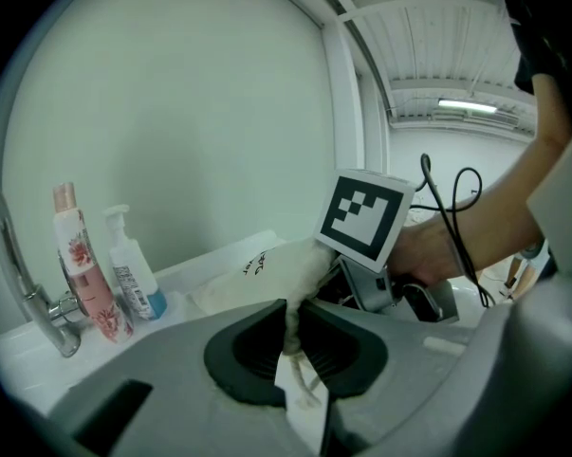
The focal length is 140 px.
What distance is the spot at (349, 182) from the camera at?
Answer: 10.2 cm.
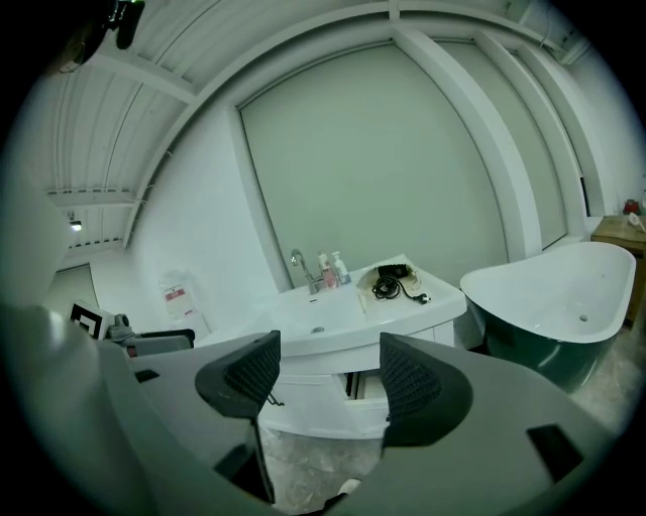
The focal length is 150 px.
What distance is the spot at (437, 235) from the camera at?
Answer: 80.3 cm.
